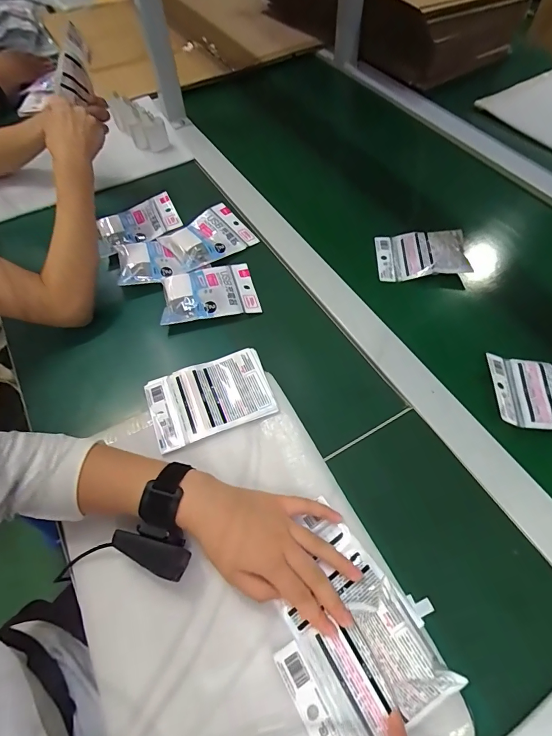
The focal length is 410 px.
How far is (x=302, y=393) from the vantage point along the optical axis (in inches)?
29.30

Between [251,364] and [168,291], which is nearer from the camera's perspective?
[251,364]

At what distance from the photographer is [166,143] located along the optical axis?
79.7 centimetres

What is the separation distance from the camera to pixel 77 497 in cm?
38.9

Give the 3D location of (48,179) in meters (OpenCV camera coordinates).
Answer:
(-0.378, -0.314, 0.675)

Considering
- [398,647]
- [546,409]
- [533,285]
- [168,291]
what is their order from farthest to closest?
[533,285] > [168,291] > [546,409] > [398,647]

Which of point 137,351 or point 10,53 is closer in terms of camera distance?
point 137,351

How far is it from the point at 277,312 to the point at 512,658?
52.3 cm

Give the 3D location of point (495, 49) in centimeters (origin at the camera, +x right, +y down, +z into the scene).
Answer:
(48.2, -69.9, 89.1)

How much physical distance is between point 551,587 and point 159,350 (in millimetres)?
615

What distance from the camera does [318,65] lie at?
1.00 m

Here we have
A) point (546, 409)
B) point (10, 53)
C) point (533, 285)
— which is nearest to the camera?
point (546, 409)

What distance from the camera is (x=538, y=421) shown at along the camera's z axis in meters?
0.46

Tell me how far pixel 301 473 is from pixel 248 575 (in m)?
0.12

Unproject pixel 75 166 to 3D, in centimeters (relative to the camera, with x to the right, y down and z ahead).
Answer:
(-31.3, -31.4, 63.5)

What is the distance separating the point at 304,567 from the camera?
36.0 centimetres

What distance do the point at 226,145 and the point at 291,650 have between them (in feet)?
3.86

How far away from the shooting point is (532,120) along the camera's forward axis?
0.82 m

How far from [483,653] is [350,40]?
1197mm

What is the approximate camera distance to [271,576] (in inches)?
14.06

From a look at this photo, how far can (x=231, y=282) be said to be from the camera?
0.58 metres

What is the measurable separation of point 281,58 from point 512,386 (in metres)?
0.97

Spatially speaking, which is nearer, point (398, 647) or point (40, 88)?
point (398, 647)
